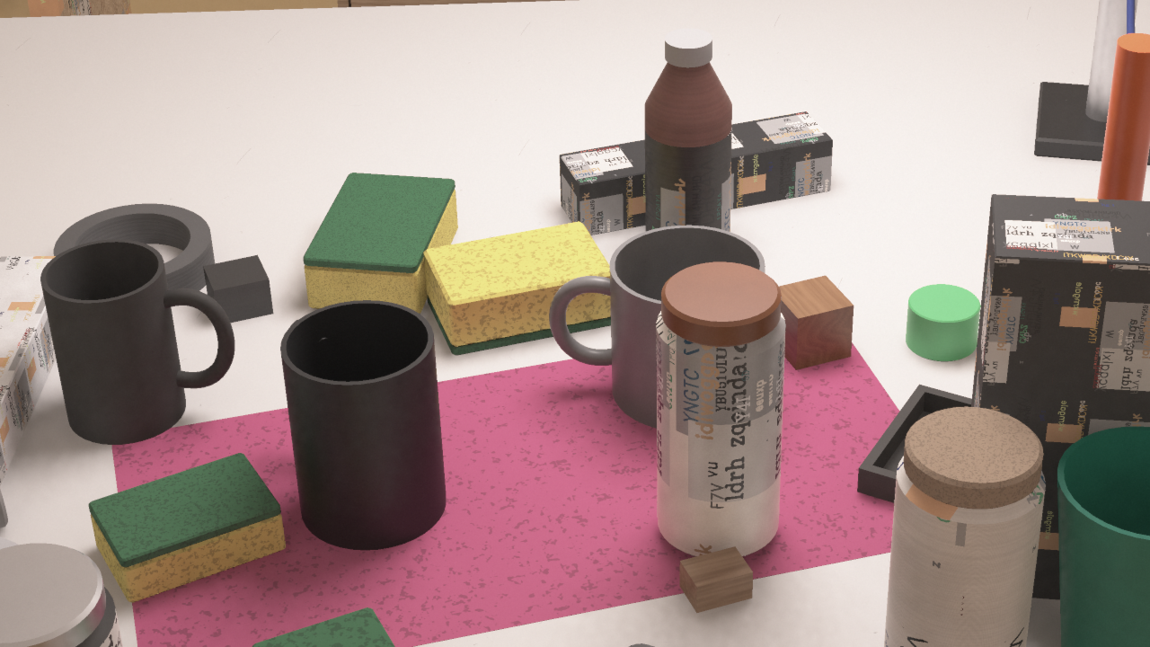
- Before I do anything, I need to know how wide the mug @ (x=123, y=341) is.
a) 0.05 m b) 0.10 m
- b) 0.10 m
